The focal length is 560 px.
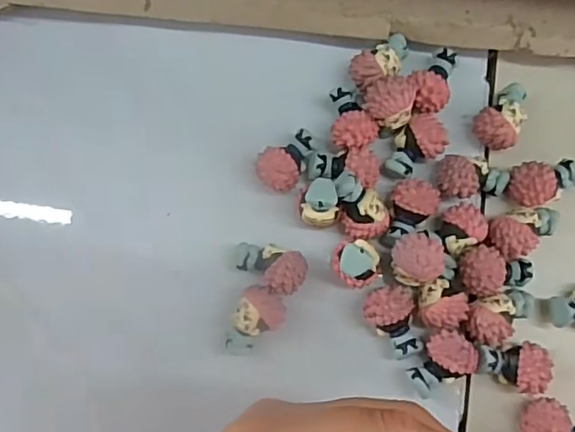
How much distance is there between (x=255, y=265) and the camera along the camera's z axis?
23.3 centimetres

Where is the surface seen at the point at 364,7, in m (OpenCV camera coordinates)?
(0.034, -0.091, 0.245)

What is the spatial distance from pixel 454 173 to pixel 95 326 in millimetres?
164

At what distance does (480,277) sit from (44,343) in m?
0.184

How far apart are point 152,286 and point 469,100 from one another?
164 millimetres

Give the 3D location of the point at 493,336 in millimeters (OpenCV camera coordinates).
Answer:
(80, 47, 220)

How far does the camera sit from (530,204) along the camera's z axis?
23.3cm

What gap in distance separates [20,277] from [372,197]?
0.512 feet

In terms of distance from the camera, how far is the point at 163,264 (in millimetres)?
244

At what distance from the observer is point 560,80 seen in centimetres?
26.0

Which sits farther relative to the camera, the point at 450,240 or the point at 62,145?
the point at 62,145

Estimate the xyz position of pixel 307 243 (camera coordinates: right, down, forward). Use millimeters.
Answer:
(9, 12, 243)

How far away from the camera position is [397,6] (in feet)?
0.802

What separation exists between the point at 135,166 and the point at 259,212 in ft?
0.200

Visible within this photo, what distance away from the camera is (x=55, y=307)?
24.2cm

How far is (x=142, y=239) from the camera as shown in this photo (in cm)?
24.7

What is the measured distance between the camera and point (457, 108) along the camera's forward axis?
25.5 centimetres

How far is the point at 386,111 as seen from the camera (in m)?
0.229
